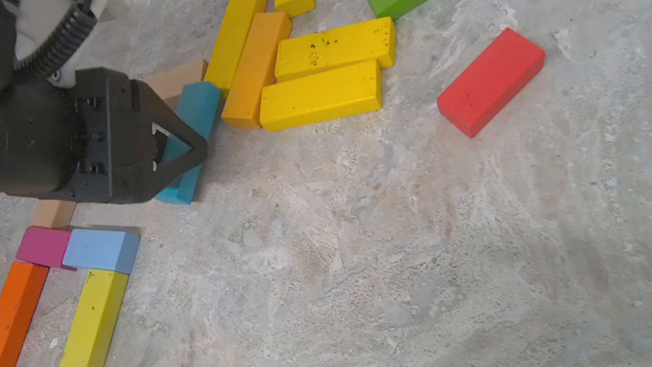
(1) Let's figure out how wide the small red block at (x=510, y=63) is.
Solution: 3.2 cm.
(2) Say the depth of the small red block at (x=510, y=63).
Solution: 24.9 cm.
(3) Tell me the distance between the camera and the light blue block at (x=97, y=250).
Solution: 32.1 cm.
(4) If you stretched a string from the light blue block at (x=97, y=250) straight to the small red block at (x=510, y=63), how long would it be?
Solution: 32.2 cm.
